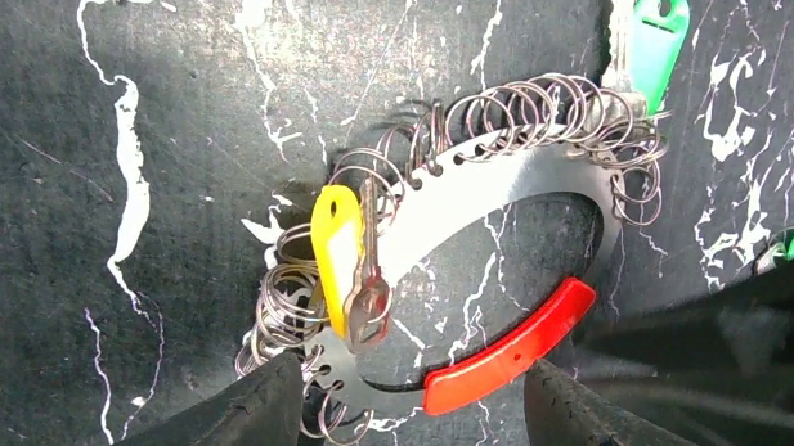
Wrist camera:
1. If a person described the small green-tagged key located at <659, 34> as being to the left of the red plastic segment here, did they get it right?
no
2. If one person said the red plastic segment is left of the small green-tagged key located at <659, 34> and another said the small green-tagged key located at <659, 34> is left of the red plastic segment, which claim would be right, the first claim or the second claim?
the first claim
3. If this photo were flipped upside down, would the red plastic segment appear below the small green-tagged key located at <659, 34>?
no
